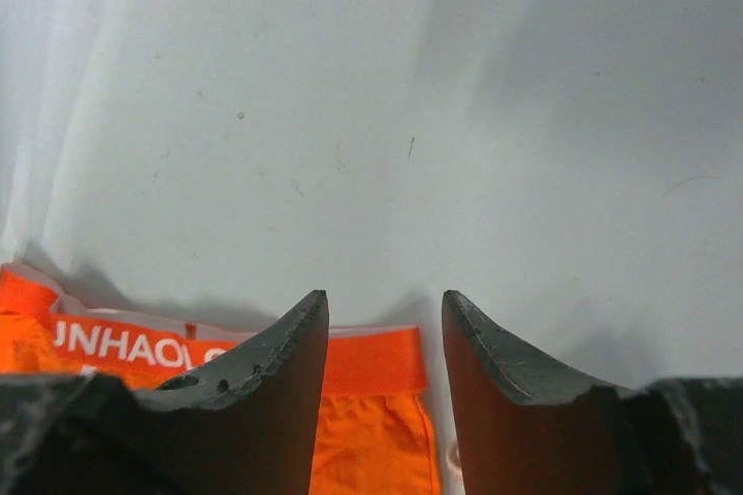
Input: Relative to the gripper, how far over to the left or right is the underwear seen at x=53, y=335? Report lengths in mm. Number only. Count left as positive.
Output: +213
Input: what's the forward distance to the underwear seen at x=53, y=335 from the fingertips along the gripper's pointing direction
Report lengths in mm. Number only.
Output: 53
